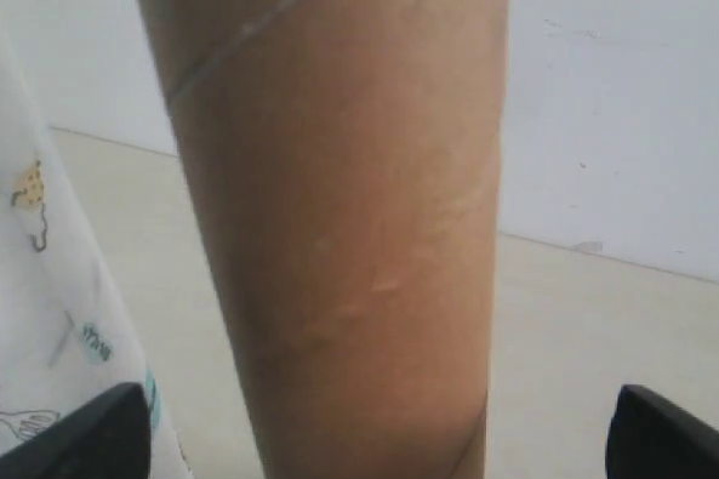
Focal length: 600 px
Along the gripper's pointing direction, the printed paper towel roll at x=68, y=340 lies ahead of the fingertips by 7.8 cm.
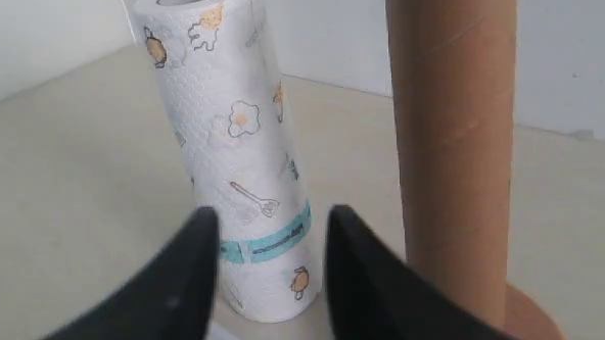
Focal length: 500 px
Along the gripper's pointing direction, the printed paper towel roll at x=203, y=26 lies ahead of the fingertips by 18.5 cm.
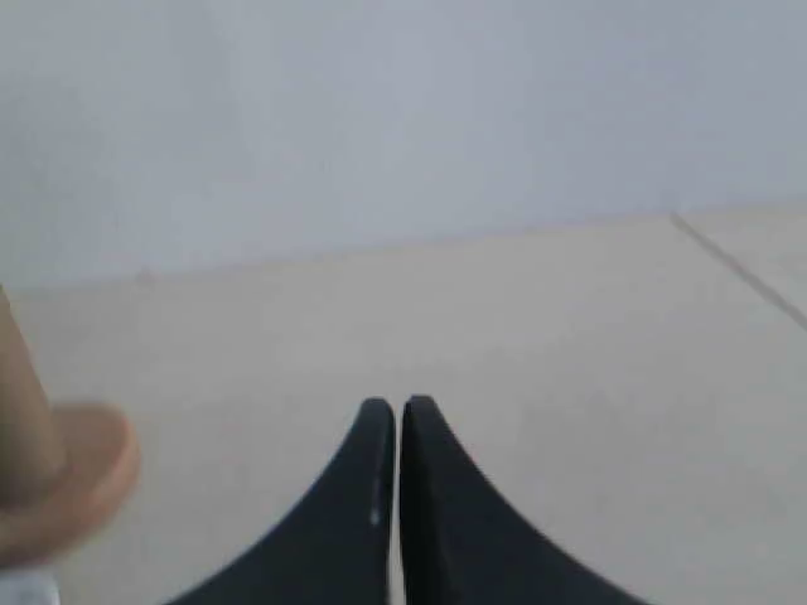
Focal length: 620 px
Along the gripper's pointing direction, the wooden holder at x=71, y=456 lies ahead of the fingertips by 23.3 cm.
